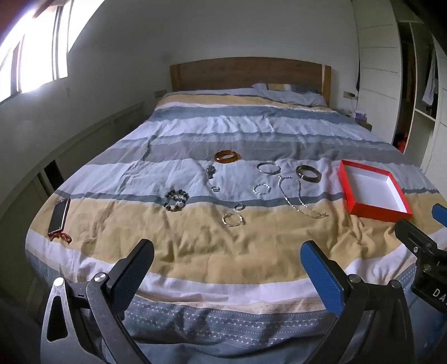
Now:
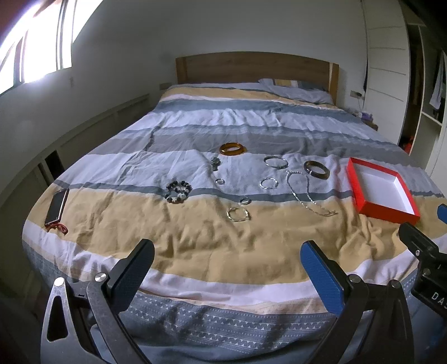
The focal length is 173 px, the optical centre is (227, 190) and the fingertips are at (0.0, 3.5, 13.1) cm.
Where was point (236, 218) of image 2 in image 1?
[231, 223]
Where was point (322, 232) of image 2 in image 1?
[313, 234]
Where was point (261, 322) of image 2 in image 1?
[257, 321]
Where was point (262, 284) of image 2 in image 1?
[257, 283]
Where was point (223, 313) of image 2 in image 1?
[222, 313]
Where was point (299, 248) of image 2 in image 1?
[296, 249]
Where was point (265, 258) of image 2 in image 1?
[259, 260]
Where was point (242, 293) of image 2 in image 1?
[240, 292]
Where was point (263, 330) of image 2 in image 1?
[258, 328]
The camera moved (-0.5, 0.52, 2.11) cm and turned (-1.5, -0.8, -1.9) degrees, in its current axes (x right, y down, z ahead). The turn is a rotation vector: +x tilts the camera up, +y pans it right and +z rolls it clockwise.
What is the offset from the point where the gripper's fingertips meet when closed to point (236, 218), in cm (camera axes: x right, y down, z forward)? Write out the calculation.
In image 1: (231, 223)
Lens distortion: small
Without the rotation = (231, 223) rotated by (1.5, 0.8, 1.9) degrees = (232, 218)
Parallax in x = 232 - 236 = -4 px, too small to triangulate
Estimated depth ~ 30.2 cm
Right of the camera = (x - centre x) * depth / focal length = (236 - 227) * 30.2 / 173 = 1.6 cm
Down from the camera = (y - centre y) * depth / focal length = (218 - 190) * 30.2 / 173 = 4.9 cm
From the fingertips = (right, down, depth) - fingertips = (1.6, 4.9, 30.2) - (0.0, 3.5, 13.1) = (1.6, 1.4, 17.1) cm
Would closing now pinch that exact spot? no
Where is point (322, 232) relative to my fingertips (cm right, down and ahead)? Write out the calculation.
In image 1: (313, 234)
Lens distortion: too large to triangulate
Estimated depth ~ 25.5 cm
Right of the camera ~ 16.1 cm
Down from the camera ~ 7.1 cm
From the fingertips = (right, down, depth) - fingertips = (16.1, 7.1, 25.5) - (0.0, 3.5, 13.1) = (16.1, 3.6, 12.4) cm
Would closing now pinch that exact spot? no
